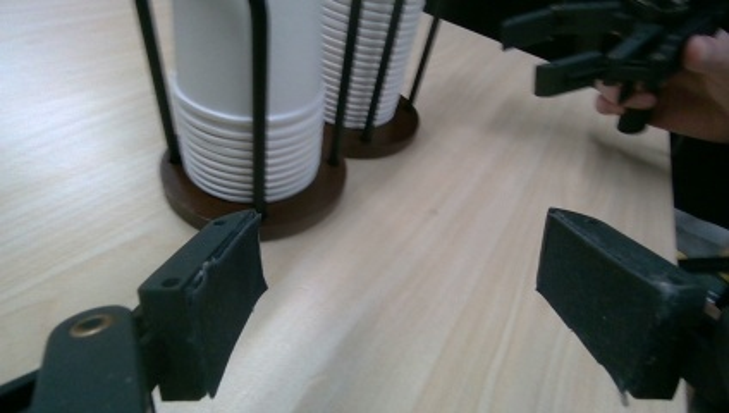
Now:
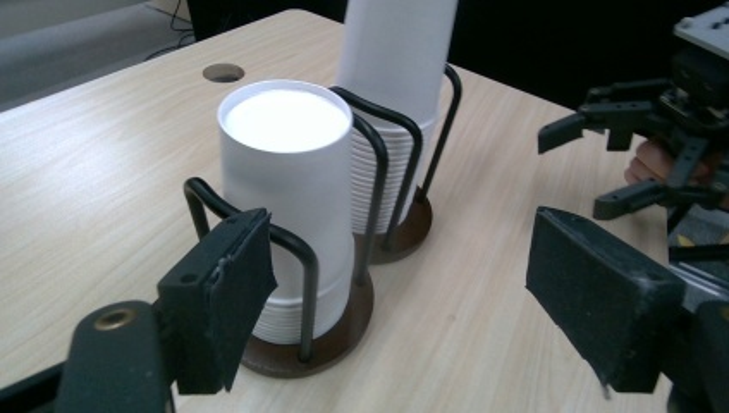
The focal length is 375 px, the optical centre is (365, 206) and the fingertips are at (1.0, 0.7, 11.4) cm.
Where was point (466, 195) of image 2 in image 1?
[456, 117]
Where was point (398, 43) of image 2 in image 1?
out of view
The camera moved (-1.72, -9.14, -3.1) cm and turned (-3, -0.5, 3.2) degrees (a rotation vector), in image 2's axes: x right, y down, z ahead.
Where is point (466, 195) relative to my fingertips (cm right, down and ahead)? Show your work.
Match in image 1: (456, 117)
Lens distortion: small
Corrected for the turn = (456, 117) rotated by (3, 0.5, -3.2) degrees = (455, 91)
Disparity in y = 91 - 195 = -104 px
Pixels from centre = 91 - 206 = -115 px
Depth = (focal length * move down - pixels from centre * move ahead) / disparity = (375 * (-9.14) - (-115) * (-3.1)) / (-104) = (-3427.5 - 356.5) / (-104) = -3784 / (-104) = 36.4 cm
Right of the camera = (x - centre x) * depth / focal length = (466 - 365) * 36.4 / 375 = 9.8 cm
Down from the camera = (y - centre y) * depth / focal length = (195 - 206) * 36.4 / 375 = -1.1 cm
From the fingertips = (right, down, depth) - fingertips = (9.8, -1.1, 36.4) - (1.0, 0.7, 11.4) = (8.8, -1.8, 25.0) cm
Would the fingertips close on that exact spot? no
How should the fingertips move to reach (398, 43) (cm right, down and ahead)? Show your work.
Match in image 1: out of view, so can't triangulate
Depth: about 19.6 cm
Right of the camera = (x - centre x) * depth / focal length = (398 - 365) * 19.6 / 375 = 1.7 cm
Down from the camera = (y - centre y) * depth / focal length = (43 - 206) * 19.6 / 375 = -8.5 cm
From the fingertips = (right, down, depth) - fingertips = (1.7, -8.5, 19.6) - (1.0, 0.7, 11.4) = (0.7, -9.2, 8.2) cm
Would the fingertips close on that exact spot? no
